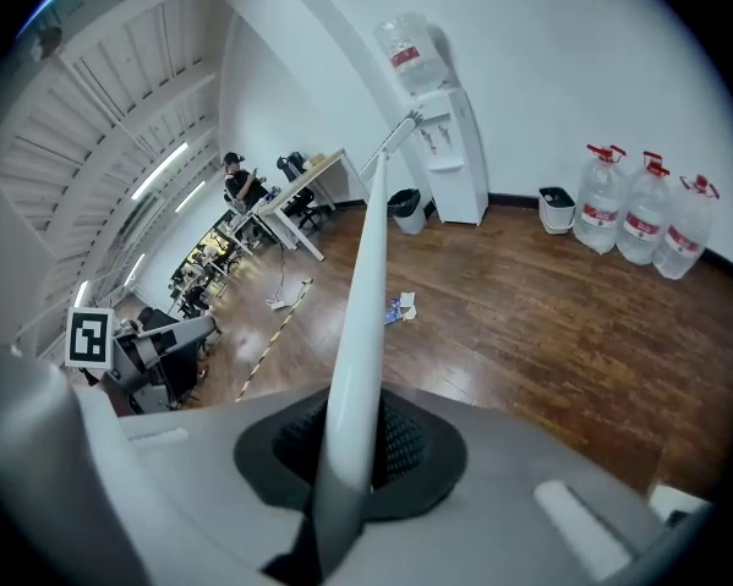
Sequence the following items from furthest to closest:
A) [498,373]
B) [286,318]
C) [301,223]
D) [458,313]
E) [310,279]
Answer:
[301,223], [310,279], [286,318], [458,313], [498,373]

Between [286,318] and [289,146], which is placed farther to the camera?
[289,146]

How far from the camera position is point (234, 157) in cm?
169.9

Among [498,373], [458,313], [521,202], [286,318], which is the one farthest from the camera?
[286,318]

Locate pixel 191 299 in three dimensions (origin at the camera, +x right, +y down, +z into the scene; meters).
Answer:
(-3.738, 0.159, 3.025)

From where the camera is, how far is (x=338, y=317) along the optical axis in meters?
1.297

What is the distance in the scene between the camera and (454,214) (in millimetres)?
1196

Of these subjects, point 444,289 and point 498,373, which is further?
point 444,289

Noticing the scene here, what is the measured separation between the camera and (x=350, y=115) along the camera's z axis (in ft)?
3.289

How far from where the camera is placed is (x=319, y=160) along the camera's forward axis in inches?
74.51

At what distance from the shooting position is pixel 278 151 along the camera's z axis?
88.94 inches

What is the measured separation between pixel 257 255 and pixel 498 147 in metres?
4.359

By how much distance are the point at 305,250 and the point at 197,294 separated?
304.6 centimetres

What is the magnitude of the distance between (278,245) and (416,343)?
10.655ft

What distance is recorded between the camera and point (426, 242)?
1296mm

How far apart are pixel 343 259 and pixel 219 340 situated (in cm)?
219.1

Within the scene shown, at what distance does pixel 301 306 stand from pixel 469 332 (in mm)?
1346

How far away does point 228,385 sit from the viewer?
147.0 cm

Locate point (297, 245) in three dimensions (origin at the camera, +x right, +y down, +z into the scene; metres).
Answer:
(-1.037, -0.724, 2.636)

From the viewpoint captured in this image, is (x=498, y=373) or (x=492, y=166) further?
(x=492, y=166)

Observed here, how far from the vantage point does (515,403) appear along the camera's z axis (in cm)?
54.5

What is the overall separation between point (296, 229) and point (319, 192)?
1361 millimetres

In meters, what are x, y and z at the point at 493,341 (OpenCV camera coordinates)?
(0.565, 0.219, 0.724)
